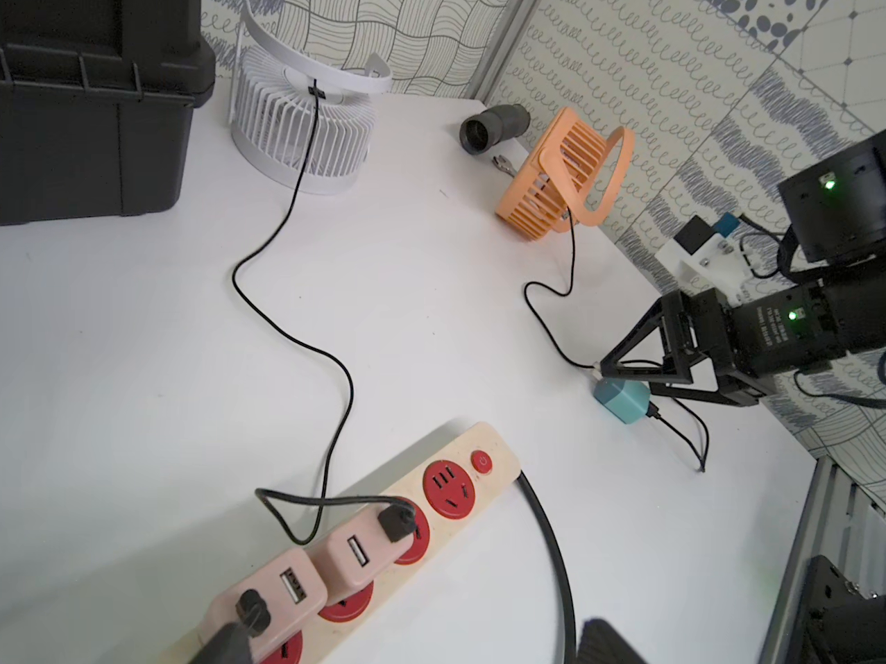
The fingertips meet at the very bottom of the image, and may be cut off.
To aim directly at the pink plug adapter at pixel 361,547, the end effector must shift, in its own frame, down.
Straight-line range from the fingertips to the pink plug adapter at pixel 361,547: 0.104m.
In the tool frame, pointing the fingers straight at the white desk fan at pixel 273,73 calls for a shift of 0.119m to the left and 0.128m up.
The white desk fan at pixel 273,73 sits 0.431m from the gripper's fingertips.
